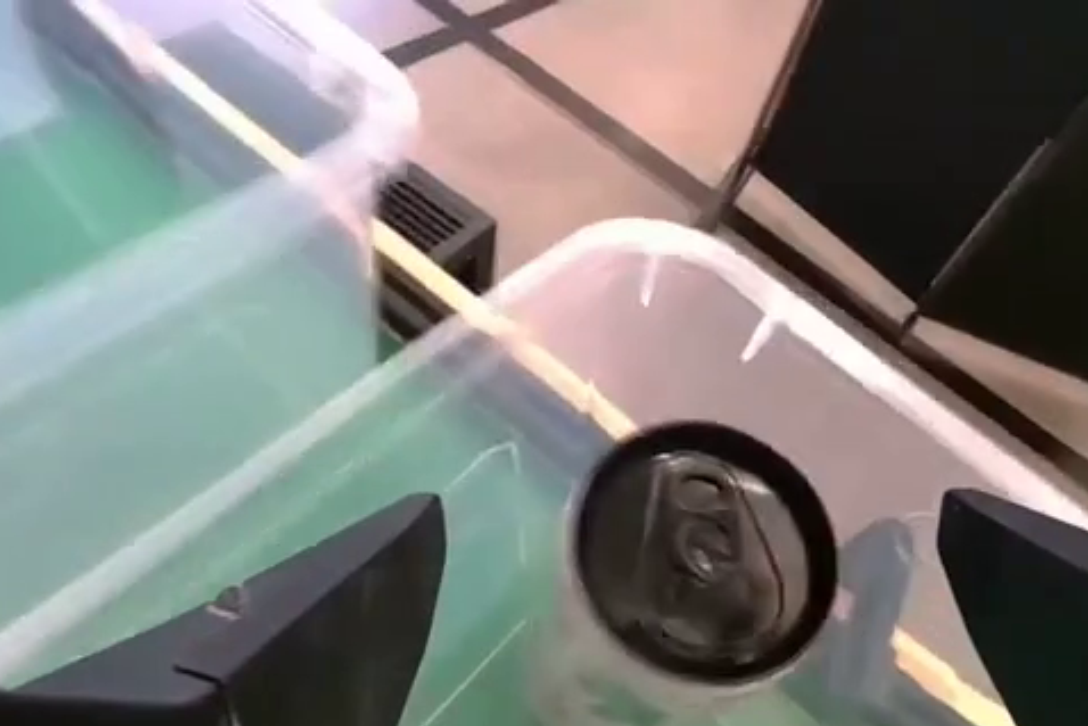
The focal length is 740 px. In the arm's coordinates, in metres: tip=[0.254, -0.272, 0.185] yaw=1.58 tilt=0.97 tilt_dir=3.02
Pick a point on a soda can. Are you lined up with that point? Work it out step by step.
Soda can: pixel (697, 579)
Spot straight below the gripper: (657, 628)
Offset right in the image ≈ 0.008 m
Offset up in the image ≈ 0.011 m
Image right, in the arm's axes = (cos(yaw), sin(yaw)) = (cos(1.58), sin(1.58)) = (-0.009, 1.000)
Image up, in the arm's axes = (-sin(yaw), cos(yaw)) = (-1.000, -0.009)
Move = offset right × image right + offset up × image up = 0.008 × (-0.009, 1.000) + 0.011 × (-1.000, -0.009) = (-0.011, 0.008) m
Target = tip + move = (0.254, -0.272) + (-0.011, 0.008) = (0.243, -0.264) m
Distance to move = √((-0.011)² + 0.008²) = 0.014 m
Lined up (within 0.02 m)? 0.014 < 0.02, so yes
